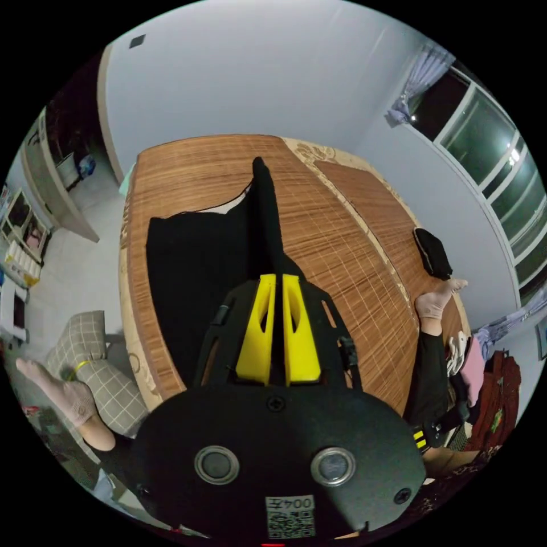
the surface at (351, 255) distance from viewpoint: 516mm
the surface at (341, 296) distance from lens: 441mm
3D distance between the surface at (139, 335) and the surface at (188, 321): 123mm
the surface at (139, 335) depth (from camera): 257mm
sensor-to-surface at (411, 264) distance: 643mm
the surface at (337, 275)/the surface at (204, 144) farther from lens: The surface at (204, 144)
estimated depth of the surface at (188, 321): 294mm
